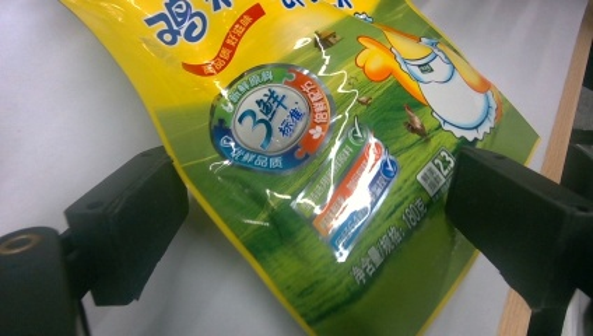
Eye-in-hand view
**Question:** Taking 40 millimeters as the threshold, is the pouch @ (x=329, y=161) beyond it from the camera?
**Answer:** Yes

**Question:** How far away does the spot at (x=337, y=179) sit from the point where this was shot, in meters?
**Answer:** 0.093 meters

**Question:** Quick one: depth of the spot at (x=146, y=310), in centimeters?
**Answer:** 8.7 centimeters

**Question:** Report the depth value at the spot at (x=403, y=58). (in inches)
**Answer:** 4.6 inches

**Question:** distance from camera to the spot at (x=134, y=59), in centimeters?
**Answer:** 10.6 centimeters

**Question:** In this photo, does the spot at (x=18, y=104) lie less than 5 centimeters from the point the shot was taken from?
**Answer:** No

